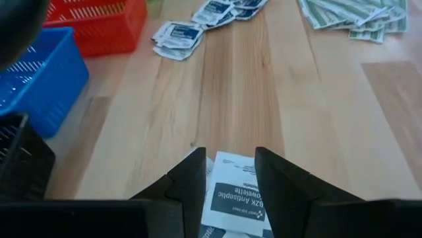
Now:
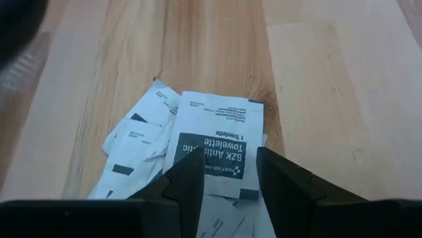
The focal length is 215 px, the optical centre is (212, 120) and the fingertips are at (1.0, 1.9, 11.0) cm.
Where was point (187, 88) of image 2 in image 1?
[220, 150]
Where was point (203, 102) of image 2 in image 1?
[233, 161]
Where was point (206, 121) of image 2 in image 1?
[235, 175]
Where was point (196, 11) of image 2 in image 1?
[225, 89]
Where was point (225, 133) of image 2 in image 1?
[250, 185]
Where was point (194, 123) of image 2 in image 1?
[227, 176]
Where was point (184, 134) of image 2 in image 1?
[219, 184]
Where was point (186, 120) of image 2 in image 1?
[220, 174]
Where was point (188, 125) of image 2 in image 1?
[222, 178]
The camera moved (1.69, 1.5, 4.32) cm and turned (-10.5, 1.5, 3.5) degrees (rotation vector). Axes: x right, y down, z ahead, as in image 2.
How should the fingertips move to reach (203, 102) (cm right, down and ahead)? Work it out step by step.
Same point in image 1: (233, 161)
Lens distortion: small
Without the rotation = (233, 161) rotated by (10.5, -1.5, -3.5) degrees = (228, 120)
Parallax in x = 228 - 203 = 25 px
Pixels from centre = 228 - 212 = 16 px
Depth = (focal length * move right - pixels from centre * move ahead) / parallax = (215 * 1.69 - 16 * 4.32) / 25 = (363.35 - 69.12) / 25 = 294.23 / 25 = 11.8 cm
Right of the camera = (x - centre x) * depth / focal length = (203 - 212) * 11.8 / 215 = -0.5 cm
Down from the camera = (y - centre y) * depth / focal length = (102 - 120) * 11.8 / 215 = -1.0 cm
From the fingertips = (right, down, depth) - fingertips = (-0.5, -1.0, 11.8) - (1.0, 1.9, 11.0) = (-1.5, -2.9, 0.8) cm
Between the fingers? no
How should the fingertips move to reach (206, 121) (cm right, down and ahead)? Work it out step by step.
Same point in image 1: (235, 175)
Lens distortion: small
Without the rotation = (235, 175) rotated by (10.5, -1.5, -3.5) degrees = (231, 133)
Parallax in x = 231 - 206 = 25 px
Pixels from centre = 231 - 212 = 19 px
Depth = (focal length * move right - pixels from centre * move ahead) / parallax = (215 * 1.69 - 19 * 4.32) / 25 = (363.35 - 82.08) / 25 = 281.27 / 25 = 11.3 cm
Right of the camera = (x - centre x) * depth / focal length = (206 - 212) * 11.3 / 215 = -0.3 cm
Down from the camera = (y - centre y) * depth / focal length = (121 - 120) * 11.3 / 215 = 0.1 cm
From the fingertips = (right, down, depth) - fingertips = (-0.3, 0.1, 11.3) - (1.0, 1.9, 11.0) = (-1.3, -1.8, 0.3) cm
Between the fingers? maybe
